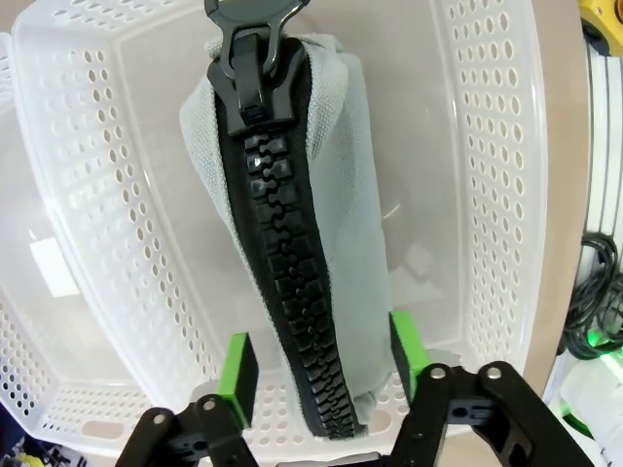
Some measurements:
- what is distance between the black zipper located at (298, 255) and the point at (397, 305)
- About 5.8 in
- depth from camera for the point at (371, 29)
- About 6.4 in
- Checking: how far is the point at (516, 345) from the point at (154, 220)?
- About 8.8 in
- What's the distance from my viewpoint to the point at (154, 220)?
- About 8.0 in
- Give the depth of the black zipper located at (298, 255) relative to the camera.
- About 4.3 in
- How far apart are the point at (459, 34) and the point at (78, 198) in real space, point to point?
- About 8.1 in
